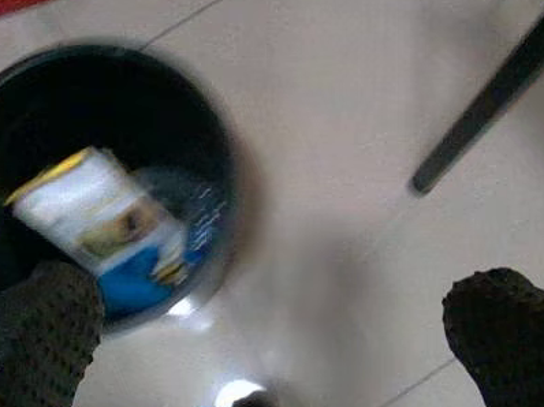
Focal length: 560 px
The black round bin @ (12, 119) lies at a distance from the carton @ (101, 221) of about 12.5 cm.
The camera sees the black round bin @ (12, 119) at a depth of 50.0 cm.
Measured from the camera, the carton @ (101, 221) is 53.5 cm away.
